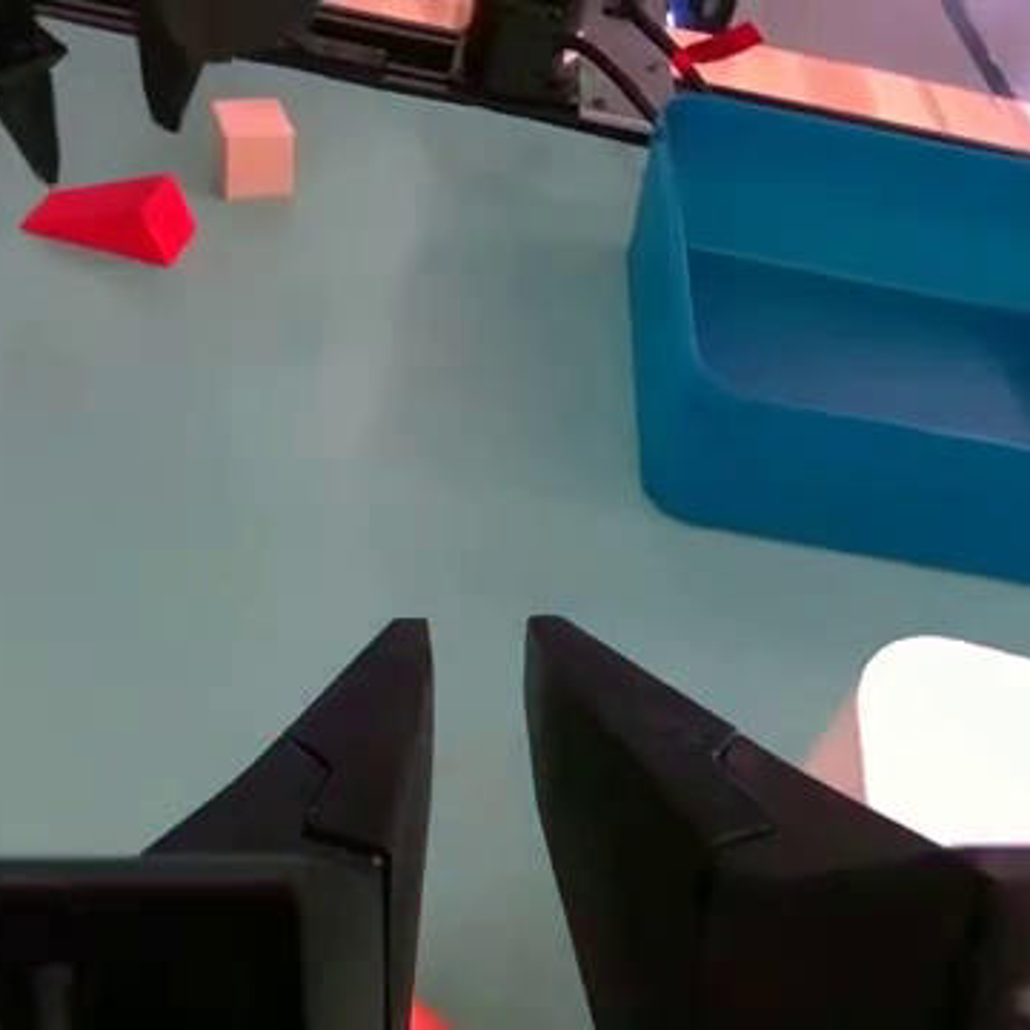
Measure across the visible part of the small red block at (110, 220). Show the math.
Physical size ≈ 6.6 cm
Edges: (27, 220), (193, 220)
Size in pixels = 193 - 27 = 166 px
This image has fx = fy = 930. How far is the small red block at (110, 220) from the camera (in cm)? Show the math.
Depth = focal length * physical size / size in pixels = 930 * 6.6 / 166 = 37.0 cm
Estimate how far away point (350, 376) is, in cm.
34.4
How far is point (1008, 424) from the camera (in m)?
0.377
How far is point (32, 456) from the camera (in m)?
0.301
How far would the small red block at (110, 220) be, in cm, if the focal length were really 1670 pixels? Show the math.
Depth = focal length * physical size / size in pixels = 1670 * 6.6 / 166 = 66.4 cm
